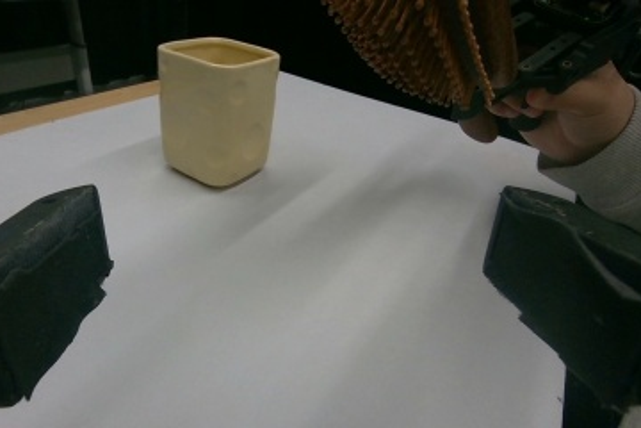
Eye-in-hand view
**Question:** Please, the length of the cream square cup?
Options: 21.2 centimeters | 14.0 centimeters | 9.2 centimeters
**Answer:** 14.0 centimeters

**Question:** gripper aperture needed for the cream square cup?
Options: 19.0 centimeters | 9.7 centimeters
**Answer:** 9.7 centimeters

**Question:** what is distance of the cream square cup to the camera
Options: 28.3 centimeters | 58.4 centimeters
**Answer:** 28.3 centimeters

